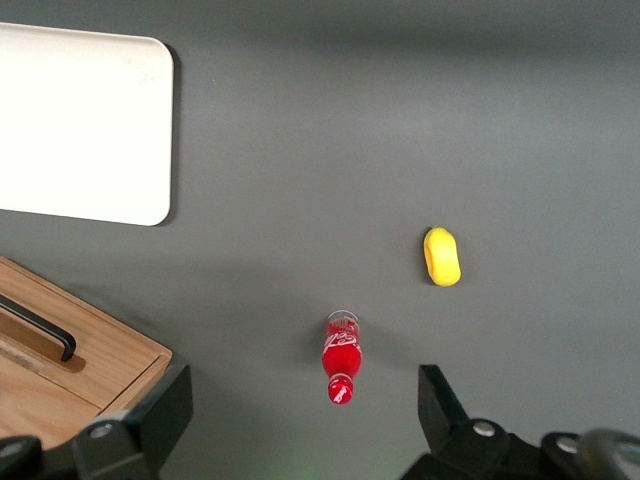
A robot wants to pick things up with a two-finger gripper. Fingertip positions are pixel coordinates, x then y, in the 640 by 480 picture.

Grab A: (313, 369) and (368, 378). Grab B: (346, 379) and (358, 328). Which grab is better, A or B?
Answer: A

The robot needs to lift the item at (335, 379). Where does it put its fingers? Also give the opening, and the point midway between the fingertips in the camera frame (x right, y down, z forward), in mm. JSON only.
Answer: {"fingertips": [[319, 369], [363, 379]], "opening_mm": 54, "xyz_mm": [20, 158, 454]}

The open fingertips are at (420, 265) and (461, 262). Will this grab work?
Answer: Yes

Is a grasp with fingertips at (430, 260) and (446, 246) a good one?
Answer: No

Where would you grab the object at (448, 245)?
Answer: [[418, 259], [459, 251]]

